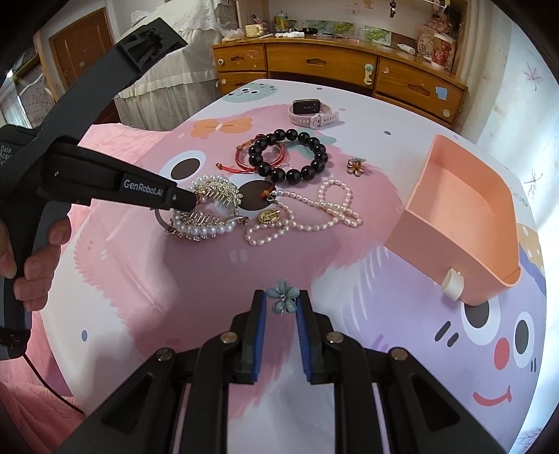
Question: Give me the range from the camera to the point at (330, 298). (in millimetres) Number only.
Answer: 150

Question: Give me the range from the camera to the point at (377, 307). (in millimetres) Number only.
Answer: 143

Question: Give me the range from the camera to the point at (224, 94). (in millimetres) Number only.
Answer: 1003

Question: Give me the range from the camera to the point at (240, 351). (in millimetres) Number only.
Answer: 75

Question: Give me the range from the camera to the point at (307, 304). (in millimetres) Number only.
Answer: 105

